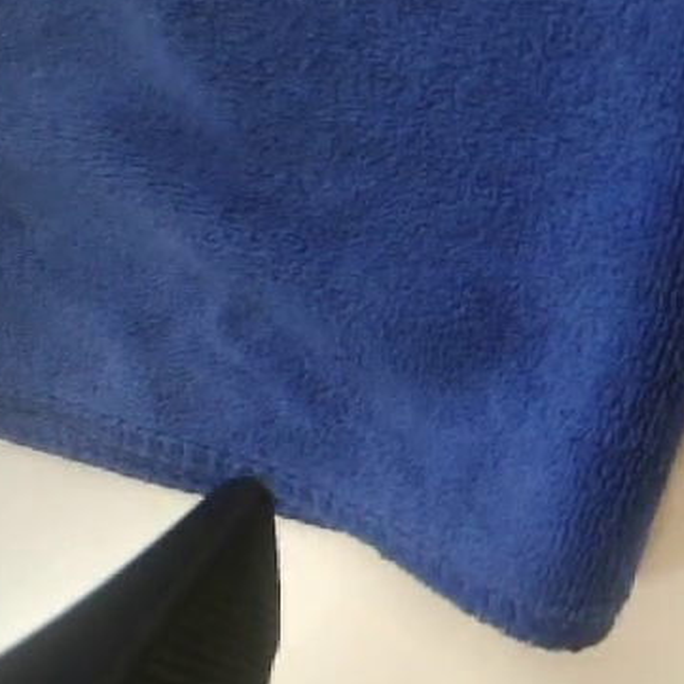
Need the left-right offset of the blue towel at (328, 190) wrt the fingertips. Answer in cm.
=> 2.8 centimeters left
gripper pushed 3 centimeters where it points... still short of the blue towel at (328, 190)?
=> yes
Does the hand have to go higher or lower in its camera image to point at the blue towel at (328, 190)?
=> up
